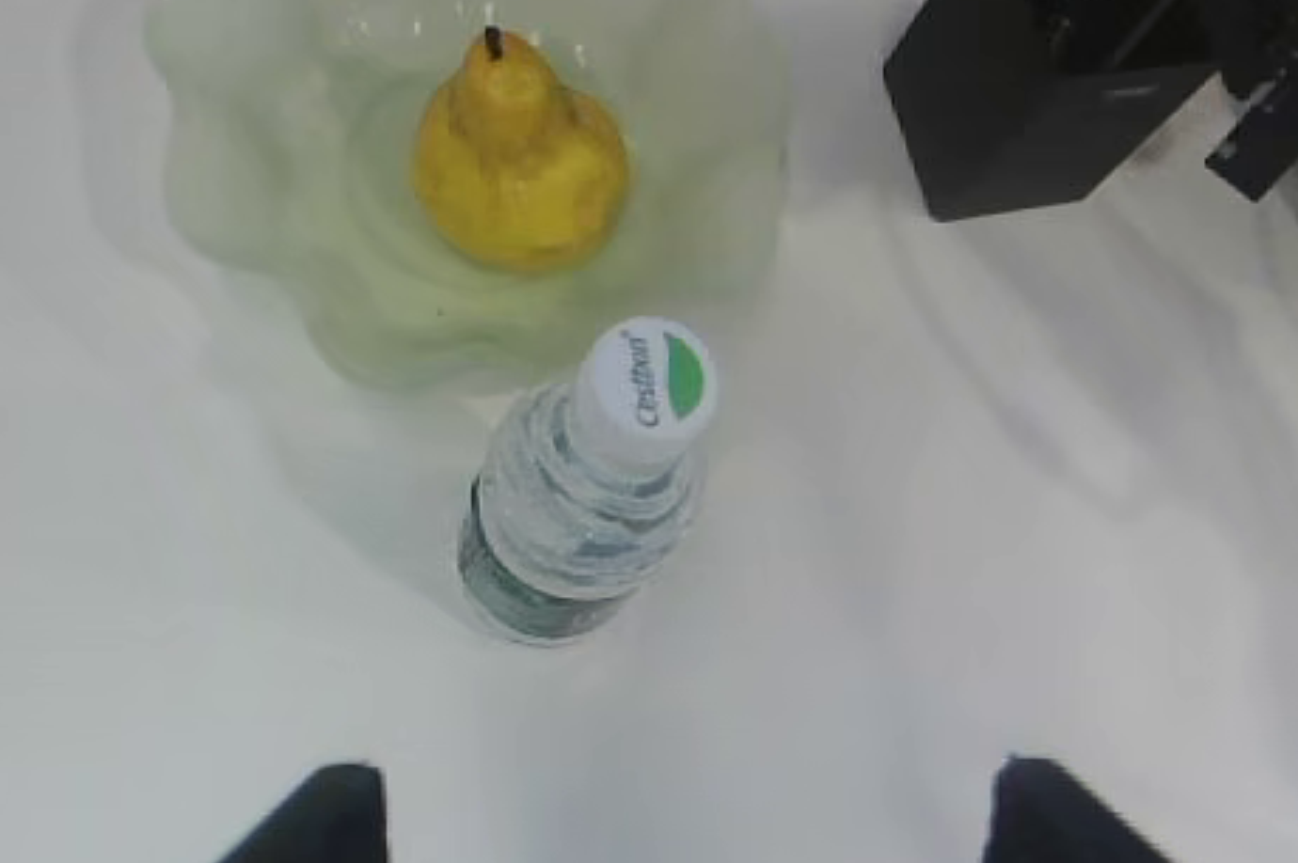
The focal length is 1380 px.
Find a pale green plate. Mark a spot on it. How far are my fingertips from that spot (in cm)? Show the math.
Where the fingertips would meet: pixel (692, 859), depth ≈ 12.0 cm
Pale green plate: pixel (308, 26), depth ≈ 49.9 cm
Forward = object depth - fingertip depth = 49.9 - 12.0 = 37.9 cm
Right of the fingertips ≈ -13.0 cm
Down from the fingertips ≈ -19.9 cm
Distance = sqrt(forward^2 + right^2 + down^2) = sqrt(37.9^2 + (-13.0)^2 + (-19.9)^2) = 44.7 cm
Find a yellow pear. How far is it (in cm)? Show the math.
Pixel: (523, 173)
Edges: (435, 96), (603, 238)
Span in the image = sqrt((603 - 435)^2 + (238 - 96)^2) = 220 px
Real span ≈ 7.3 cm
Distance from the camera = focal length * real span / span in the image = 1380 * 7.3 / 220 = 45.8 cm
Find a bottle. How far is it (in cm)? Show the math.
Pixel: (585, 497)
Edges: (515, 406), (669, 552)
Span in the image = sqrt((669 - 515)^2 + (552 - 406)^2) = 212 px
Real span ≈ 5.7 cm
Distance from the camera = focal length * real span / span in the image = 1380 * 5.7 / 212 = 37.1 cm
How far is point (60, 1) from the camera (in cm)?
50.2
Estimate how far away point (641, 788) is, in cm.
46.7
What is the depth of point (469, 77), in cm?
44.0
